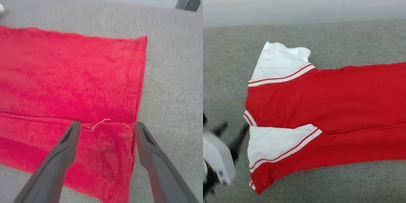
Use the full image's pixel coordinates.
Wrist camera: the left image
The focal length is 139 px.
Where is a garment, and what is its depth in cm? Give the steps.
Location: (38, 70)
Edges: (15, 168), (47, 30)
Size in the image = √((47 - 15)² + (168 - 30)²) = 142 px
Physical size ≈ 22.6 cm
Depth = focal length · physical size / size in the image = 139 · 22.6 / 142 = 22.1 cm
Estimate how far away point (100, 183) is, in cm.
16.0
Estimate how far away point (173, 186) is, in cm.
6.1
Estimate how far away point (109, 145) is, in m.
0.159
